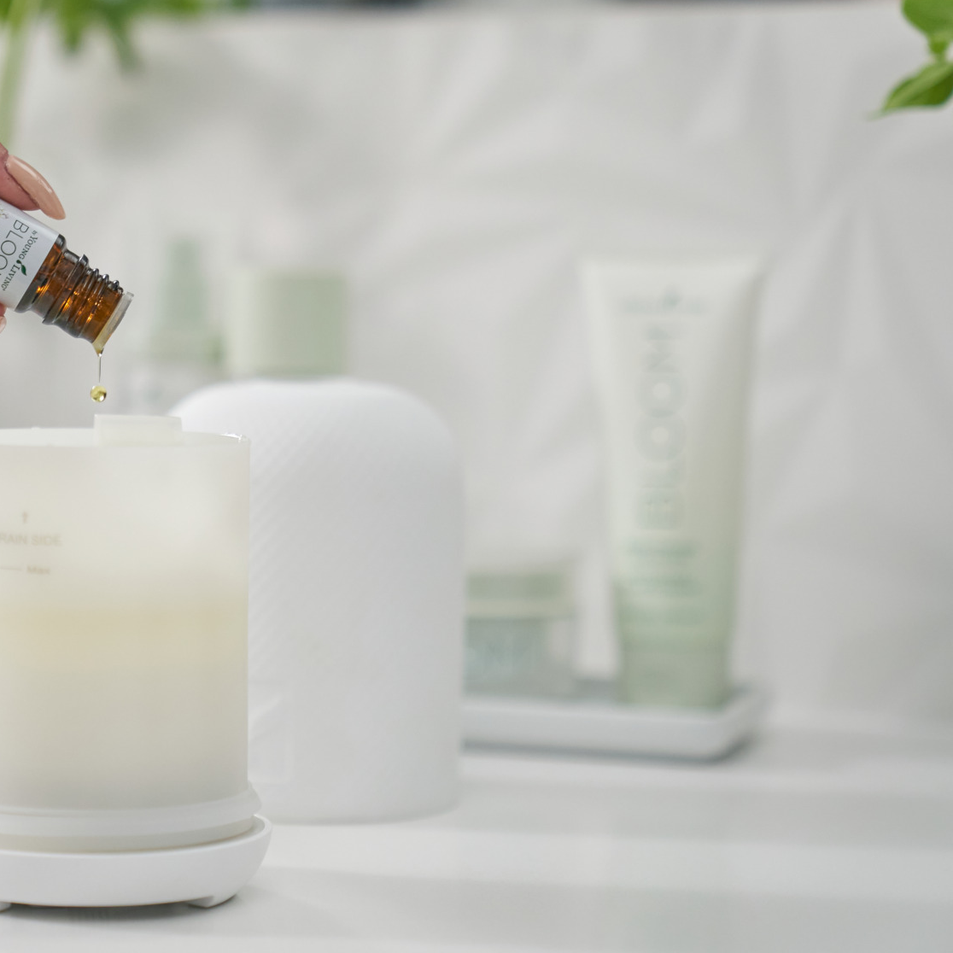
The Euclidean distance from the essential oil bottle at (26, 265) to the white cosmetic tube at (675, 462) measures 276 millimetres.
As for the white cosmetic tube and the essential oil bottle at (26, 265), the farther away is the white cosmetic tube.
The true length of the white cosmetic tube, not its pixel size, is 154 millimetres.
